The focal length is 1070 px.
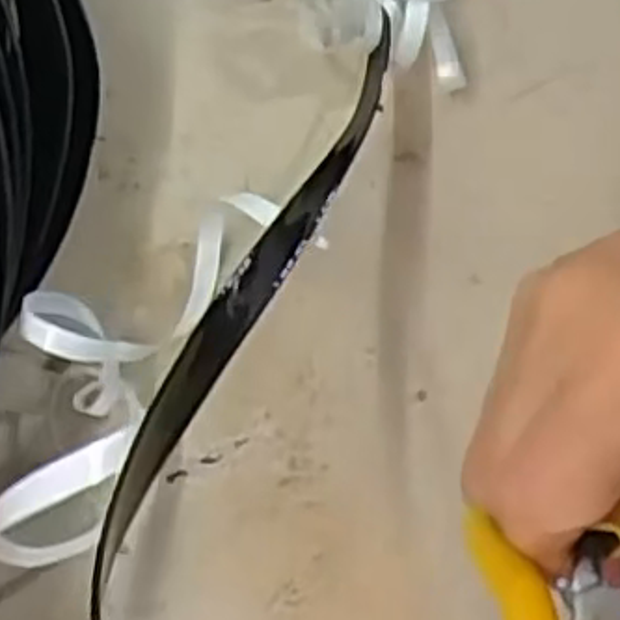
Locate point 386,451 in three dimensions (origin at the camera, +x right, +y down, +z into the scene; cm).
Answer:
(2.4, 4.4, 34.7)

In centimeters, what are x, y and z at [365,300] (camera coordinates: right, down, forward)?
(1.9, -0.4, 36.5)

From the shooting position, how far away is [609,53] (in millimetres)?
395

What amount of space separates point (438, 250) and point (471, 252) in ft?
0.04

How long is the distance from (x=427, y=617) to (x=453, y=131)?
0.17m

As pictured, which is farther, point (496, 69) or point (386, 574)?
point (496, 69)

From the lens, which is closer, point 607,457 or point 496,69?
point 607,457

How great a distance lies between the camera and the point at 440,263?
368 mm

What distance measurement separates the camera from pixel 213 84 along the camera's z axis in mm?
402

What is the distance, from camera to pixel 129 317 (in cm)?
37.2

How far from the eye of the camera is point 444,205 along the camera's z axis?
0.38 metres

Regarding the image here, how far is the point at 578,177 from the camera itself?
14.88 inches

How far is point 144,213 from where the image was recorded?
1.254 feet

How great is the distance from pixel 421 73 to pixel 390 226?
0.06 m

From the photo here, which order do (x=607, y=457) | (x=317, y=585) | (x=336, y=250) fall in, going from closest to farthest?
(x=607, y=457)
(x=317, y=585)
(x=336, y=250)

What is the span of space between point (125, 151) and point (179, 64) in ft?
0.14

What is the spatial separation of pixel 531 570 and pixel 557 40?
9.53 inches

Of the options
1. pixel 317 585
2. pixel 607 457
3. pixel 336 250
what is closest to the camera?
pixel 607 457

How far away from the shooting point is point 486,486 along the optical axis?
0.762 ft

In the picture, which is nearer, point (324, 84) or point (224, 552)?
point (224, 552)

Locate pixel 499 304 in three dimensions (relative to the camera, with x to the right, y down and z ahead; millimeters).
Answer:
(63, -2, 361)

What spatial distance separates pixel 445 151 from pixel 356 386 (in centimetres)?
9.3

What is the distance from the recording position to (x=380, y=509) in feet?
1.12
